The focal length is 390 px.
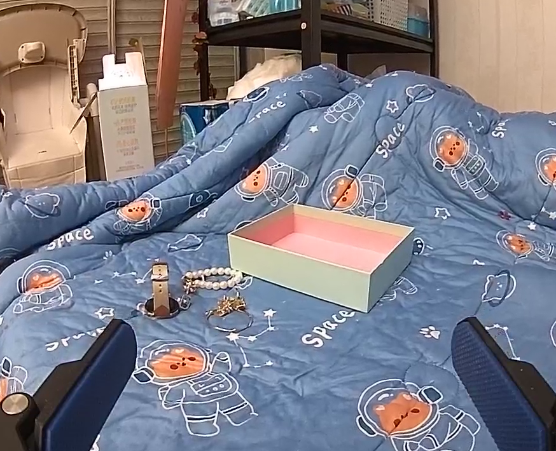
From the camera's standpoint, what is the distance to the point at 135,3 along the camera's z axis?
1553mm

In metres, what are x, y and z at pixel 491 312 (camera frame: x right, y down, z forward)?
(0.237, 0.100, 0.383)

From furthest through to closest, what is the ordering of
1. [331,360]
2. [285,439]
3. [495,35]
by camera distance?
[495,35]
[331,360]
[285,439]

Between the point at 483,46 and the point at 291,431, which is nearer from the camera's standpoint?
the point at 291,431

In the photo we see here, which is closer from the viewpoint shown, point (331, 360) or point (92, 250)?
point (331, 360)

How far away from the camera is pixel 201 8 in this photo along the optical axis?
1.137m

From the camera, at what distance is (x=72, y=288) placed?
438mm

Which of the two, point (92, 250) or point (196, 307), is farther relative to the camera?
point (92, 250)

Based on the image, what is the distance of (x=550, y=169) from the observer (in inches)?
20.64

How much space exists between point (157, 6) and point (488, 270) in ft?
6.094

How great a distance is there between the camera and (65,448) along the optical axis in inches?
2.58

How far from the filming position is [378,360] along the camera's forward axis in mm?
338

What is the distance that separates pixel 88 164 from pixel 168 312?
1.228m

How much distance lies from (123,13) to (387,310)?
1.768 meters

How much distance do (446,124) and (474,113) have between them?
8.7 centimetres

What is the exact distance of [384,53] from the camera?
1.490 m

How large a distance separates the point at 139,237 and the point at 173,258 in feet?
0.313

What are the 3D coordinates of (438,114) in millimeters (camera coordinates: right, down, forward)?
(272, -187, 605)

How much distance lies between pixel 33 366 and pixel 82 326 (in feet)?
0.265

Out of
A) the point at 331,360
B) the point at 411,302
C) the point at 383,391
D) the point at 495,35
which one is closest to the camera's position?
the point at 383,391

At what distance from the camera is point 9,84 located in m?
1.199

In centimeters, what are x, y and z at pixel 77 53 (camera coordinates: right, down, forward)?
(-81.6, -68.1, 131.4)

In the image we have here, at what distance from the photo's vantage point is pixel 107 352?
0.301 ft
